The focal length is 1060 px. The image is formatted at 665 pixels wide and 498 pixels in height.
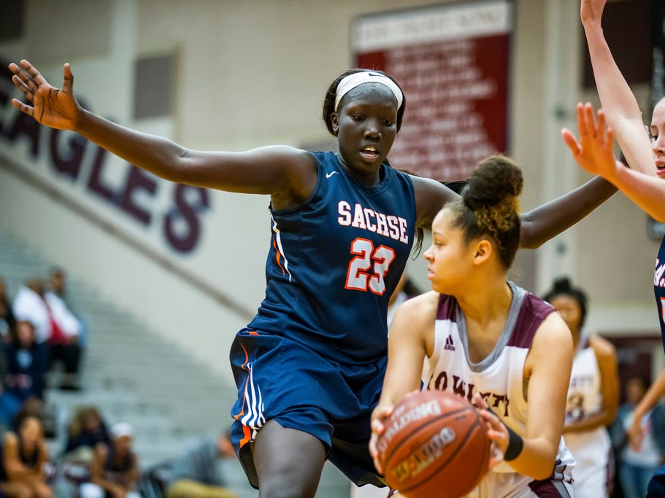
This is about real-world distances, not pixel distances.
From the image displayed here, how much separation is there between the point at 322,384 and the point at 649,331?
28.9 feet

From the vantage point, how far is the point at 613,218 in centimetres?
1197

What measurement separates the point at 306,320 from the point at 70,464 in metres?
7.79

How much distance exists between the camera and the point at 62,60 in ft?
57.7

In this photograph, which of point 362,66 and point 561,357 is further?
point 362,66

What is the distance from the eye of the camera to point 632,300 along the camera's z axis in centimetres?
1194

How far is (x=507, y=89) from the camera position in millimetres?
12705

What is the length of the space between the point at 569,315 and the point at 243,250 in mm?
9069

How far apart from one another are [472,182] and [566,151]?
9229mm

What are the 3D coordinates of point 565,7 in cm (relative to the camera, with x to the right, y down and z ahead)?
(272, -283, 1233)

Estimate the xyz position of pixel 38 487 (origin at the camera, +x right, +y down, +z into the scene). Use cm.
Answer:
(-283, 230, 1021)

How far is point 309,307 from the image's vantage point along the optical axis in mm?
3891

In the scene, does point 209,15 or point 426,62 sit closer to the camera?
point 426,62

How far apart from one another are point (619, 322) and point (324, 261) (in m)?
8.81

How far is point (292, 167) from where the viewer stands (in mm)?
3888

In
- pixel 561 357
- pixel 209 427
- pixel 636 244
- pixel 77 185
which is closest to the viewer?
pixel 561 357

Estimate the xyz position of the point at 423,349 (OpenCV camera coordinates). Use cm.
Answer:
(32, 35, 366)

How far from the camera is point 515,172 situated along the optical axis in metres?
3.50

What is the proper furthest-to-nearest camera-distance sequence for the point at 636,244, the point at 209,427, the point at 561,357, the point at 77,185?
the point at 77,185 > the point at 209,427 > the point at 636,244 > the point at 561,357

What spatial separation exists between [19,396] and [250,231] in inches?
183

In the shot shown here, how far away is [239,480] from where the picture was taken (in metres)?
13.2

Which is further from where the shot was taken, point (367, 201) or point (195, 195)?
point (195, 195)

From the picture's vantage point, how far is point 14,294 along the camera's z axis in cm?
1573
